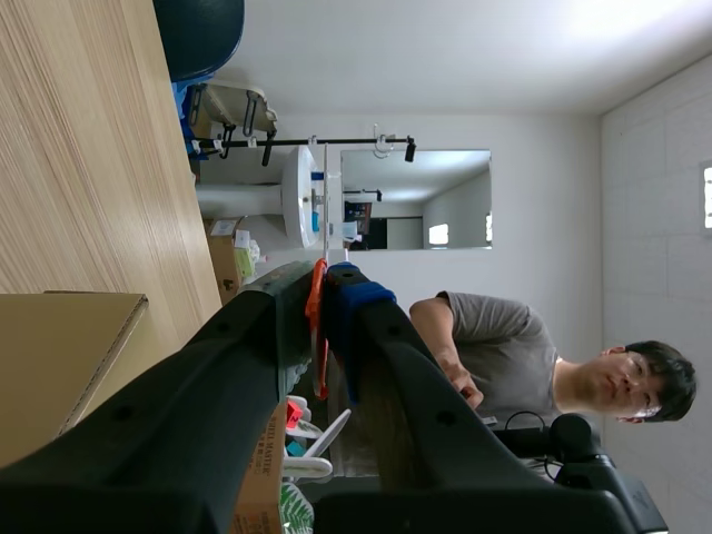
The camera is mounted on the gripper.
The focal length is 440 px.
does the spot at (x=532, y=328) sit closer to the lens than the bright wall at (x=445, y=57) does Yep
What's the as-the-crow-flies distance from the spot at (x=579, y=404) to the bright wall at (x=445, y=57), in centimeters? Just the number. 143.6
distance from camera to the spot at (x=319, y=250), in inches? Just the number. 94.2
